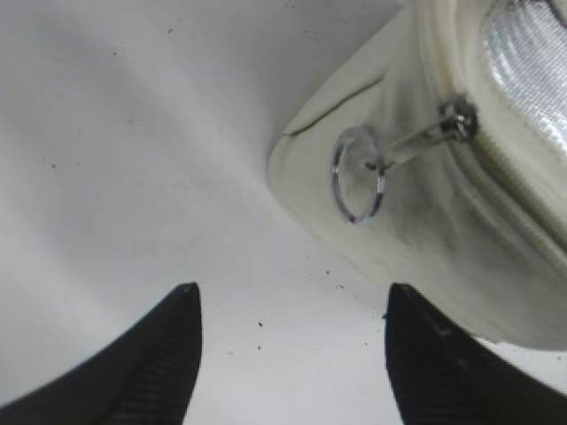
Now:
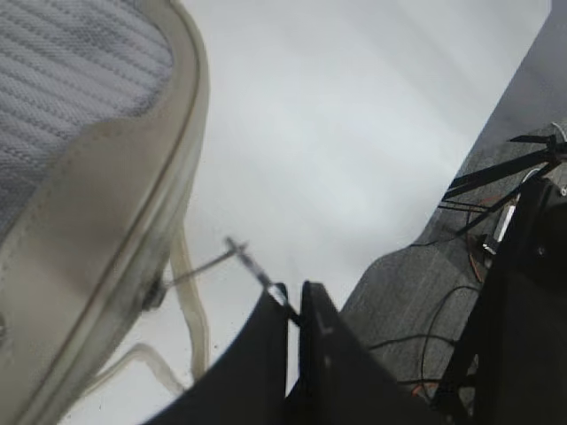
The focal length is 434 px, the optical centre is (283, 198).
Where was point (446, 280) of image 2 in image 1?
out of view
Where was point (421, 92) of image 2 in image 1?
out of view
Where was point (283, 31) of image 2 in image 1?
out of view
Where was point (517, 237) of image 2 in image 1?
out of view
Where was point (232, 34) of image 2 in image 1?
out of view
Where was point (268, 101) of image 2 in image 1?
out of view
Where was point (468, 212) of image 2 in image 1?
out of view
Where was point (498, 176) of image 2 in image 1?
out of view
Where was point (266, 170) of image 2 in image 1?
out of view
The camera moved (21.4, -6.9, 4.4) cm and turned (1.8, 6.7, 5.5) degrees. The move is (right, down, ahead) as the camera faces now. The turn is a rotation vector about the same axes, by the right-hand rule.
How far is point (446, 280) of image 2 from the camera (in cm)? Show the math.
In image 1: out of view, so can't triangulate
Estimated depth ≈ 126.1 cm
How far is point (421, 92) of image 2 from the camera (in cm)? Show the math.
In image 1: out of view, so can't triangulate
Estimated depth ≈ 39.1 cm
